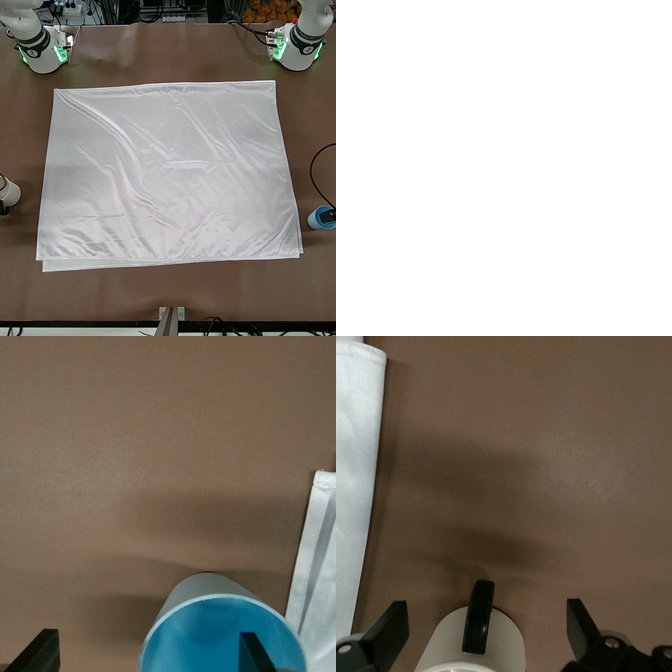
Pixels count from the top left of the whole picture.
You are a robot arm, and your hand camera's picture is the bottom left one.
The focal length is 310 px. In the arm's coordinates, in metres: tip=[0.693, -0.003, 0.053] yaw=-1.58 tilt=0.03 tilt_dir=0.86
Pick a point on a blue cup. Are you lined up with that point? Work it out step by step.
Blue cup: at (218, 654)
Where the gripper would land: (149, 645)
Gap right in the image ~ 0.042 m
Gap up in the image ~ -0.027 m
Image right, in the arm's axes = (cos(yaw), sin(yaw)) = (cos(-1.58), sin(-1.58)) = (-0.009, -1.000)
Image up, in the arm's axes = (-sin(yaw), cos(yaw)) = (1.000, -0.009)
Move = gap right * image right + gap up * image up = 0.042 * (-0.009, -1.000) + (-0.027) * (1.000, -0.009) = (-0.027, -0.042) m
Goal = tip + move = (0.693, -0.003) + (-0.027, -0.042) = (0.666, -0.045) m
Distance to move = sqrt((-0.027)**2 + (-0.042)**2) = 0.050 m
Lined up (within 0.02 m)? 0.050 >= 0.02, so no
